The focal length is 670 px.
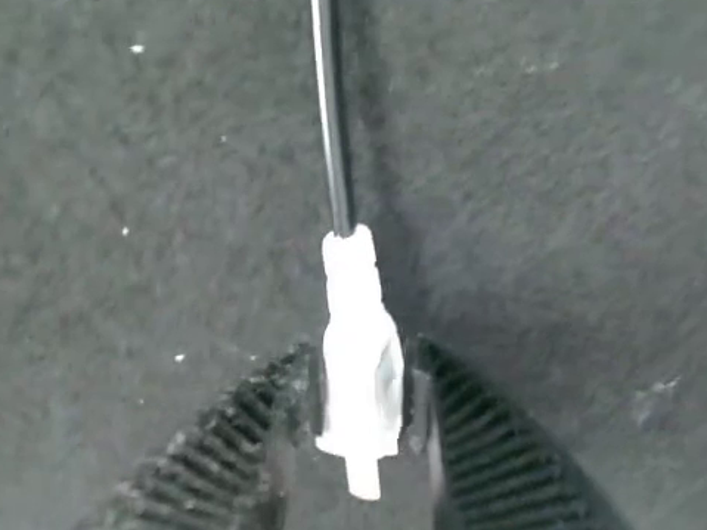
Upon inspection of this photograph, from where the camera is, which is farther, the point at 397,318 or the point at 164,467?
the point at 397,318

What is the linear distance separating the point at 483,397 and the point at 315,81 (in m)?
0.06

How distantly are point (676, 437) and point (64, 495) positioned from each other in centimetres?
13.3

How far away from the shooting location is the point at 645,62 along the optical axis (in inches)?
4.19

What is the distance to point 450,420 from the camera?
0.347 feet

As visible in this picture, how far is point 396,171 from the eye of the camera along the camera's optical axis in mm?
116

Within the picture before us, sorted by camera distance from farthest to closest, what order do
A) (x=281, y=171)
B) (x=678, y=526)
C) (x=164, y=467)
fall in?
(x=678, y=526) → (x=281, y=171) → (x=164, y=467)

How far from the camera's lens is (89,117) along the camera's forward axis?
0.12m

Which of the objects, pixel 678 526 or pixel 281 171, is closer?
pixel 281 171

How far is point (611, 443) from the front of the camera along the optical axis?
0.456ft

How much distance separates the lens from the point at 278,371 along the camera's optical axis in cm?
11.8

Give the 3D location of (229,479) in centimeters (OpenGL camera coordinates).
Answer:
(-1.7, -3.0, -9.4)

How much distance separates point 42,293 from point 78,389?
0.073 ft

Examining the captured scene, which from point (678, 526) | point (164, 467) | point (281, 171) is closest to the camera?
point (164, 467)

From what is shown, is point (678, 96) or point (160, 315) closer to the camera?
point (678, 96)

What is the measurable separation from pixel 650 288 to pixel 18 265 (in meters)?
0.12

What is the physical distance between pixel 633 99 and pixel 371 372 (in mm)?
63

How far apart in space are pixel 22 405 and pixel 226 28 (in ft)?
0.29

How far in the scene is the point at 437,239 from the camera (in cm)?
12.1

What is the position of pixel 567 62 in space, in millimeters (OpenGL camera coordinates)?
(34, 32, -107)

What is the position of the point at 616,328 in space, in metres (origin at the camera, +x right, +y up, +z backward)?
(0.050, -0.012, -0.127)

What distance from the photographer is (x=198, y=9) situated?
0.349ft

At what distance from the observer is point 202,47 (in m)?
0.11
